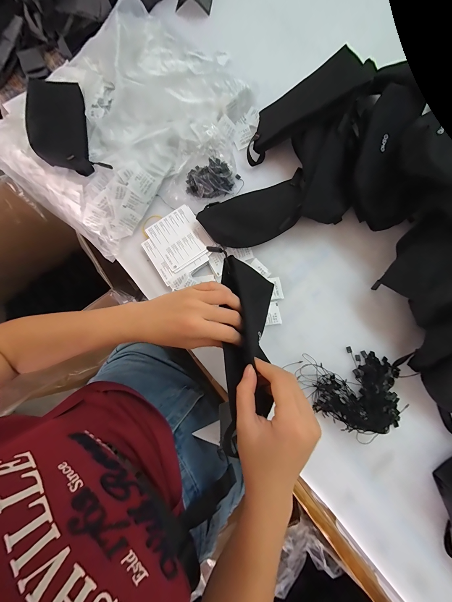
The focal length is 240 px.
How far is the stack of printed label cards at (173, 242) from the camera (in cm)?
44.5
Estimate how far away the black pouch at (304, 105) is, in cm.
42.0
